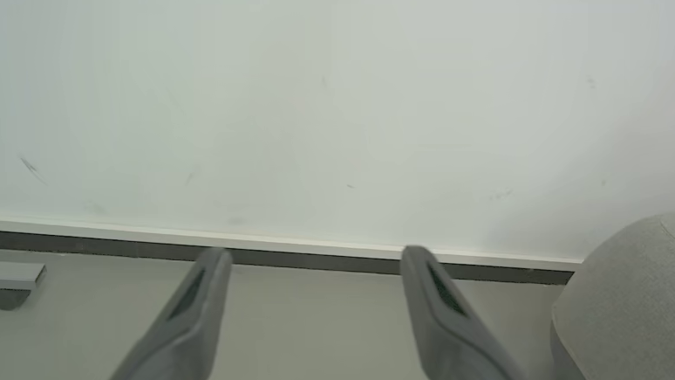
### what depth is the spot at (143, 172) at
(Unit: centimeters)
Roughly 71.9 centimeters

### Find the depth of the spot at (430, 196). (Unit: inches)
Roughly 32.0 inches

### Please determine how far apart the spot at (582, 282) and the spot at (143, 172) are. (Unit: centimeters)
Roughly 72.4 centimeters

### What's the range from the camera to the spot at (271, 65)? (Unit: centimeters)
Roughly 65.8 centimeters

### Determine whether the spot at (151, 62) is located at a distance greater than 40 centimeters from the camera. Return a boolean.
True

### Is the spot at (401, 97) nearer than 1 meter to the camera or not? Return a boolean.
True

